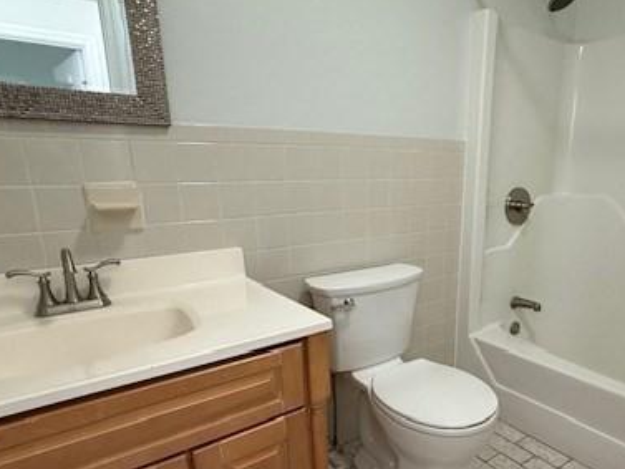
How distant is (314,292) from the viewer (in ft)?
4.39

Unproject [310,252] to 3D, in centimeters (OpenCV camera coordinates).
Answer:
(1, 7, 143)

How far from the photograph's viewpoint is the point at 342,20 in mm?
1416

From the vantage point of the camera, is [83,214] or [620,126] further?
[620,126]

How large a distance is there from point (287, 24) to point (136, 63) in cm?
44

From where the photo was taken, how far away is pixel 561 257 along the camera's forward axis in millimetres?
1889

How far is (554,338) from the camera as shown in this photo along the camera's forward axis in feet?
6.22

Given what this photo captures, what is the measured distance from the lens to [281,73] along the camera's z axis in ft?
4.37

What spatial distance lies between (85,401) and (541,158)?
6.78 ft

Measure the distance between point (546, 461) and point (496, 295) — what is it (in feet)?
2.44

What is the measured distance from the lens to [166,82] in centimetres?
118

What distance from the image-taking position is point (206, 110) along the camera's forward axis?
48.9 inches

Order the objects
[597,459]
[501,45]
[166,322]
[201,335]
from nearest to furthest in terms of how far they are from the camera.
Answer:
[201,335], [166,322], [597,459], [501,45]

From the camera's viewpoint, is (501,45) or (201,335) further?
(501,45)

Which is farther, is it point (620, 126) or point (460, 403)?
point (620, 126)

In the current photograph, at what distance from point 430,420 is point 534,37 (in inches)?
67.4

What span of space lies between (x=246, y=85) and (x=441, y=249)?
0.98m

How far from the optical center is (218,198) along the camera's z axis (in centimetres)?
127

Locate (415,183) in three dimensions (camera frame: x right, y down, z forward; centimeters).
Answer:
(41, -19, 161)

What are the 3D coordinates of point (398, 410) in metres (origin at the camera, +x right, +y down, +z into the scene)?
(0.25, 0.51, 1.14)

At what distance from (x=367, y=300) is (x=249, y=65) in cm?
77

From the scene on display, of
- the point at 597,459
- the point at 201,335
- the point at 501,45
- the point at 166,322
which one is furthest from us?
the point at 501,45

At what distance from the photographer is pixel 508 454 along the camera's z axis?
1.48 meters
